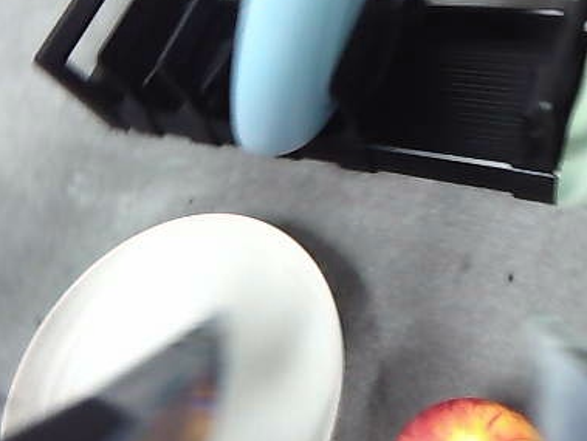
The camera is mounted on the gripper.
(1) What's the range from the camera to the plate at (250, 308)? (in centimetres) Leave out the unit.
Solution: 39.8
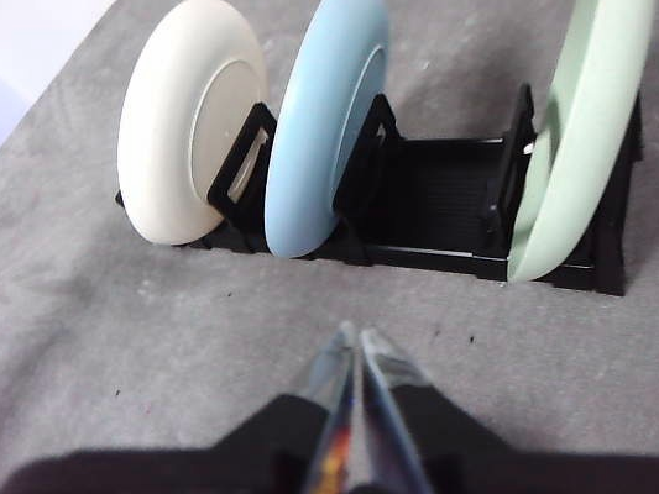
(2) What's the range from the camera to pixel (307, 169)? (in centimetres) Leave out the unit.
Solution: 31.2
